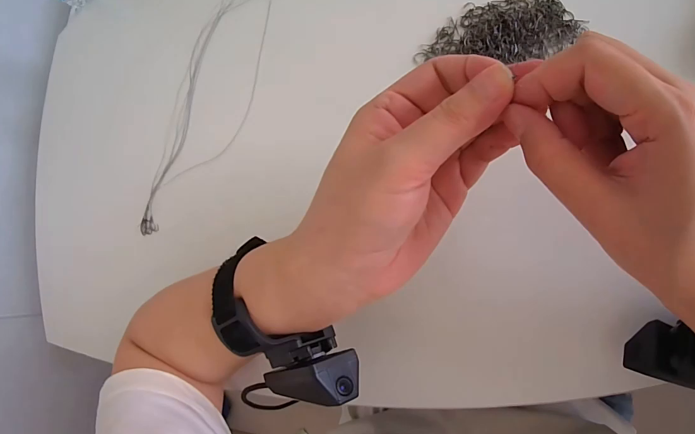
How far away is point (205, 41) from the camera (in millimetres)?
353

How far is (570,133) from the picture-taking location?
133mm

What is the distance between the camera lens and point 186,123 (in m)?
0.359

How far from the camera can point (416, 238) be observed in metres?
0.187

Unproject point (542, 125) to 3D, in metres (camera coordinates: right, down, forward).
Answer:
(0.074, -0.035, 0.132)

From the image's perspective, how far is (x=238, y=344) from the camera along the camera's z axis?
20.5 centimetres

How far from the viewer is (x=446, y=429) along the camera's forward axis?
290 mm

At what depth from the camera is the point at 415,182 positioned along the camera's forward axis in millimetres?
150

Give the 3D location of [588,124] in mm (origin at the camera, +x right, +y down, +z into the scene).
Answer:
(100, -39, 135)

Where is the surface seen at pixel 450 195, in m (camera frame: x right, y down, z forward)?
(0.053, -0.011, 0.196)

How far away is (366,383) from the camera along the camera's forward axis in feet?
0.871

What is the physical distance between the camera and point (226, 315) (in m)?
0.210

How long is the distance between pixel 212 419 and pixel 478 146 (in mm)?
247

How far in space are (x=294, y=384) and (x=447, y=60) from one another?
20.0cm
